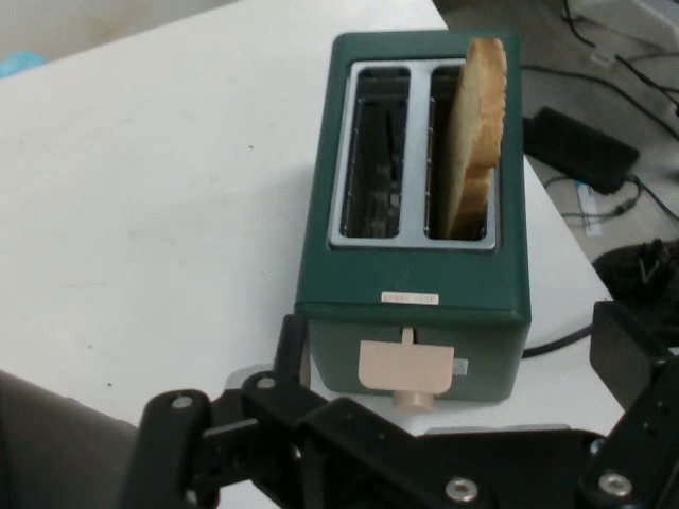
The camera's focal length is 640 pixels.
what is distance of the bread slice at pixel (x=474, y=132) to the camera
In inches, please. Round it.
13 in
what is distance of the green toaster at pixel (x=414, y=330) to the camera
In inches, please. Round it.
14 in
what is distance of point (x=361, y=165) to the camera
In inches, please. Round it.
17 in
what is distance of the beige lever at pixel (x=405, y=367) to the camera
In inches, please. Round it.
13 in
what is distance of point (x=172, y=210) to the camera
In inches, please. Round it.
23 in
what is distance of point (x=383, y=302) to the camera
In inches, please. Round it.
13 in
